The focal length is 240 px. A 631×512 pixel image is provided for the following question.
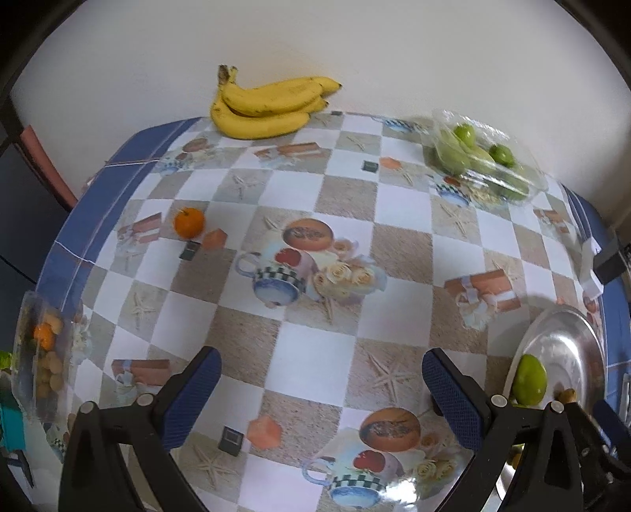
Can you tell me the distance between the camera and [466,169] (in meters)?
0.26

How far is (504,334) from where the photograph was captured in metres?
0.19

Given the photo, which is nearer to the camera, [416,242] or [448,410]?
[448,410]

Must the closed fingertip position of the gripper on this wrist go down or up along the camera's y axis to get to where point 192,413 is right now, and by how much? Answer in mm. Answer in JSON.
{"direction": "down", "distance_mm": 18}

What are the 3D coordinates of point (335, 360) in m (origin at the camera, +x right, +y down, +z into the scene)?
(0.013, 0.070, 0.195)

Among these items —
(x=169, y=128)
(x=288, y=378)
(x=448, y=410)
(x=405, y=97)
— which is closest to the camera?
(x=448, y=410)

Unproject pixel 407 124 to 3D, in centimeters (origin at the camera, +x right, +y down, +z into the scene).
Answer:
(15.5, -27.0, 34.7)

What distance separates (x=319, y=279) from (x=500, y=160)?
35.8 cm

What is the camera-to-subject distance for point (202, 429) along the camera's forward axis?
16.7 cm

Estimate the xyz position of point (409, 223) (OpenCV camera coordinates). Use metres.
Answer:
(0.099, -0.059, 0.251)

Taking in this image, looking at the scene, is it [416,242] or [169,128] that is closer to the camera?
[416,242]

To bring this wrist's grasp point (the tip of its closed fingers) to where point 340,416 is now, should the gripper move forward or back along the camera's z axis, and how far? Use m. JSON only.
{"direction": "forward", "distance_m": 0.044}

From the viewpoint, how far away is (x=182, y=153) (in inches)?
13.37

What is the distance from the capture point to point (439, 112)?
0.28 metres

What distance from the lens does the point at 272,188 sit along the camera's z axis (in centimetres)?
28.0

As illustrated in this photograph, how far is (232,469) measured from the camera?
0.15 m

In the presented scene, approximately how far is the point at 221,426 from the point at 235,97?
433 millimetres

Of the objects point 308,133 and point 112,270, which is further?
point 308,133

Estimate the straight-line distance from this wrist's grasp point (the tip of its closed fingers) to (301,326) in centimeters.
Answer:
8.1

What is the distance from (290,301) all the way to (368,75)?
0.39m

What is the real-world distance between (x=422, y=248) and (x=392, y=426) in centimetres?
17.6

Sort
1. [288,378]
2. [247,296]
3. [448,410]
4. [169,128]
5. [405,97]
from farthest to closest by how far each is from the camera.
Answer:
[169,128], [405,97], [247,296], [288,378], [448,410]

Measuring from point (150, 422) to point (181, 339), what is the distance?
0.573 ft

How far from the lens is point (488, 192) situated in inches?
10.80

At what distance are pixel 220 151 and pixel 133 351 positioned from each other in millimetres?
314

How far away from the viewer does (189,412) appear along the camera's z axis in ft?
0.23

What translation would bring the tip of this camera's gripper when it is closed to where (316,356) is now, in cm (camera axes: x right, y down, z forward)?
(-0.2, 3.2, 6.7)
